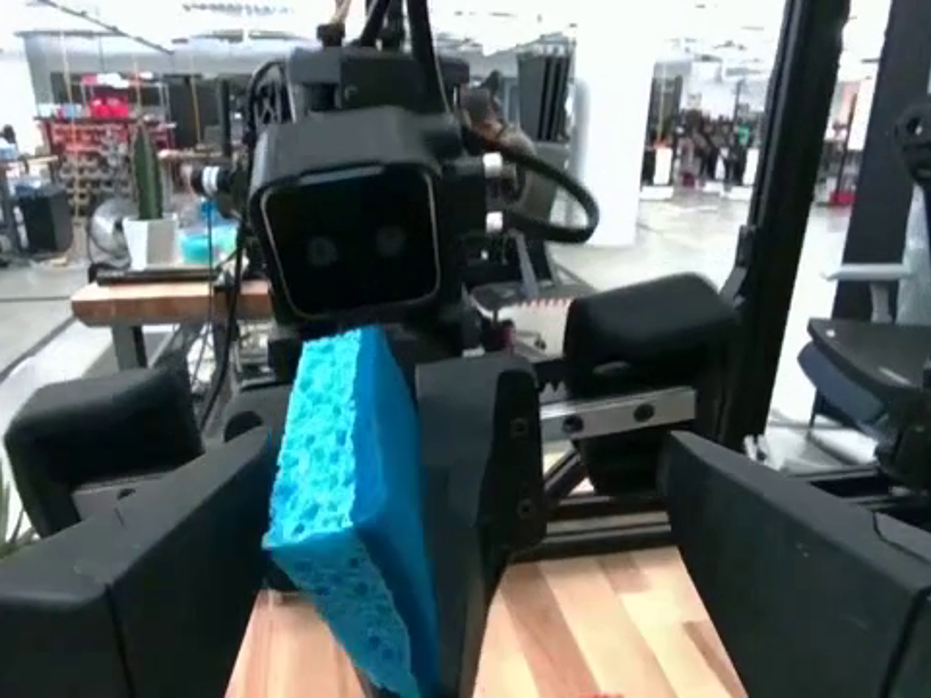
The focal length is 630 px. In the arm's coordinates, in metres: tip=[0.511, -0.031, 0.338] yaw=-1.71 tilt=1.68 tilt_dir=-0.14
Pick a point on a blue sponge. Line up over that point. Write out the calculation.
Blue sponge: at (342, 541)
Spot straight below the gripper: (484, 600)
Offset right in the image ≈ -0.021 m
Offset up in the image ≈ -0.027 m, ignoring height (the point only appears above the landing spot because of the viewpoint)
Image right, in the arm's axes = (cos(yaw), sin(yaw)) = (cos(-1.71), sin(-1.71)) = (-0.139, -0.990)
Image up, in the arm's axes = (-sin(yaw), cos(yaw)) = (0.990, -0.139)
Move = offset right × image right + offset up × image up = -0.021 × (-0.139, -0.990) + (-0.027) × (0.990, -0.139) = (-0.024, 0.025) m
Target = tip + move = (0.511, -0.031) + (-0.024, 0.025) = (0.487, -0.006) m
Length of the move = √((-0.024)² + 0.025²) = 0.035 m
Already lined up (within 0.02 m)? 0.035 ≥ 0.02, so no
